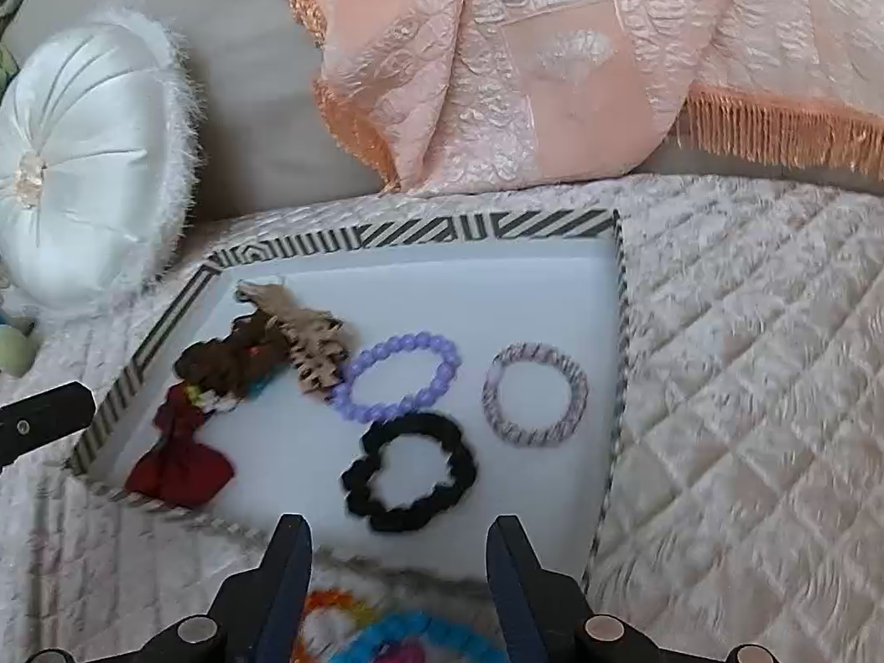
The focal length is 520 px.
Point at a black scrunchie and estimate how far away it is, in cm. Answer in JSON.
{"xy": [444, 431], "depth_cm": 24.9}
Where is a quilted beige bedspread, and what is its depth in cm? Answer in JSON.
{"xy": [793, 370], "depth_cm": 20.9}
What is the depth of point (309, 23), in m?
0.386
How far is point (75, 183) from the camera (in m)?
0.435
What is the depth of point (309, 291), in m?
0.384
